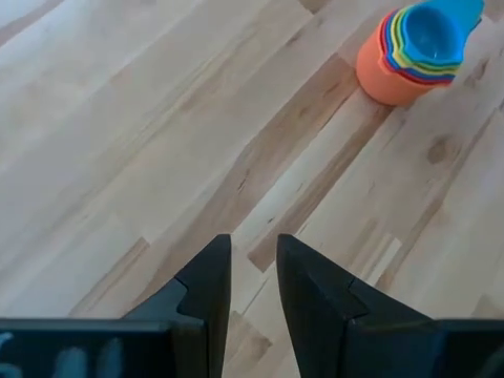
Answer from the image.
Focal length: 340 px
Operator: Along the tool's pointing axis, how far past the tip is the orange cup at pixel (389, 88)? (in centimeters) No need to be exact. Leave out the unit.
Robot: 25
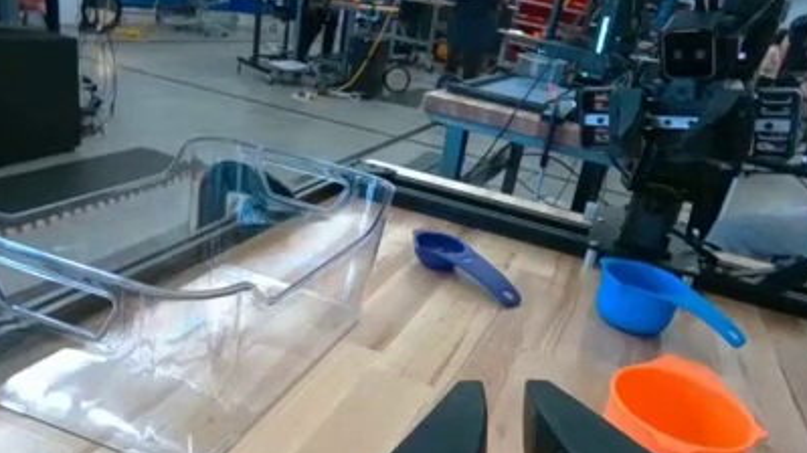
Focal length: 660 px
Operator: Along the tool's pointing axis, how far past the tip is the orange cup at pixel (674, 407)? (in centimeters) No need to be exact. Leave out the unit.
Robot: 27
